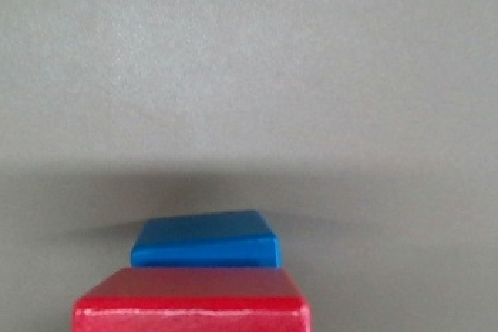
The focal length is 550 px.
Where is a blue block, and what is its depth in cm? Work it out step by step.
Location: (239, 237)
Endpoints: (138, 239), (278, 239)
Size in pixels = 278 - 138 = 140 px
Physical size ≈ 4.9 cm
Distance = focal length × physical size / size in pixels = 550 × 4.9 / 140 = 19.2 cm
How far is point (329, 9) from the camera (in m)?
0.225
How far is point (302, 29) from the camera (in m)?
0.225
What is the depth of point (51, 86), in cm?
21.9
